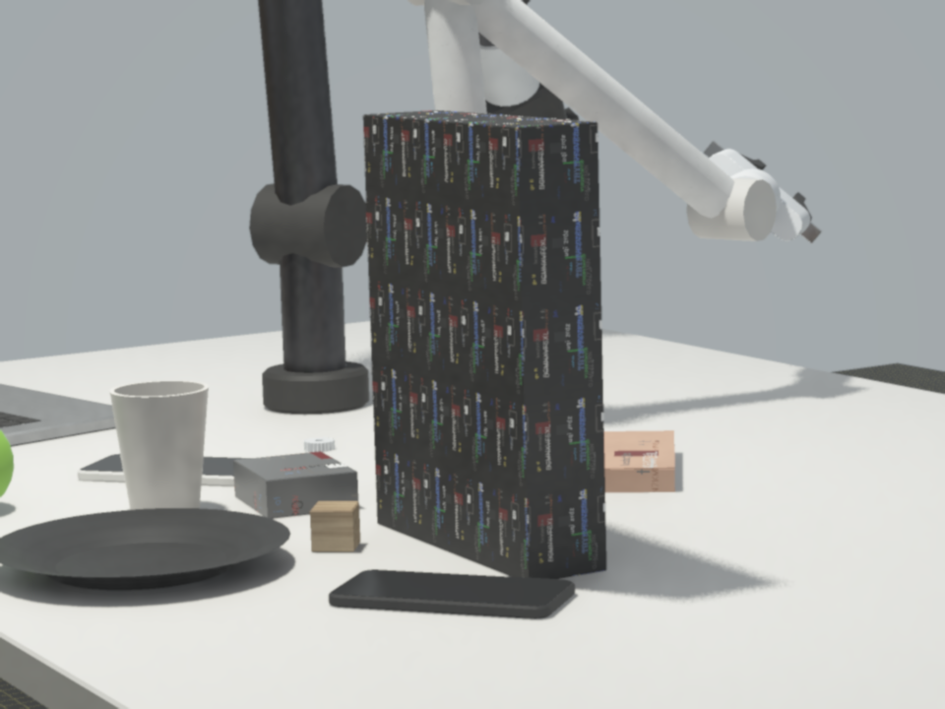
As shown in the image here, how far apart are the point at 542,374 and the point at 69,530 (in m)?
0.370

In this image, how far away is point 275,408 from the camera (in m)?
2.213

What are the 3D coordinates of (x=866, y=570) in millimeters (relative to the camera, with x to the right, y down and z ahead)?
(253, 139, 1586)

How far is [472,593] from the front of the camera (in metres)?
1.523

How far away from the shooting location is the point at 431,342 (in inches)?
65.28

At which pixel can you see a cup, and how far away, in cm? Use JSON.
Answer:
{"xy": [161, 441], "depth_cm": 177.6}

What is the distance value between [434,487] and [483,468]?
73mm

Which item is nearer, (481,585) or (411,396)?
(481,585)

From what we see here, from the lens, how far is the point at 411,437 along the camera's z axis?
1697 mm

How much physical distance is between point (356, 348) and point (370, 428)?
0.466 metres

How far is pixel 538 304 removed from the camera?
1.554 meters

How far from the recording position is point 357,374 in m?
2.217

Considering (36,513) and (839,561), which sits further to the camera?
(36,513)

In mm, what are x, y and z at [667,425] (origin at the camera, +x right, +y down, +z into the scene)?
(166, 61, 2102)

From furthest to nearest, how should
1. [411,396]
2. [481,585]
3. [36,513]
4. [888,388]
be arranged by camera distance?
1. [888,388]
2. [36,513]
3. [411,396]
4. [481,585]

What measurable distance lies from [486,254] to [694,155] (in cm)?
57.9

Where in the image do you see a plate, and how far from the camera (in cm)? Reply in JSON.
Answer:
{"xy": [141, 547], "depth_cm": 169.1}

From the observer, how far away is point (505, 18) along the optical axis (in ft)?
6.581

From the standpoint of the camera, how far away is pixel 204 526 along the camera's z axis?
67.48 inches
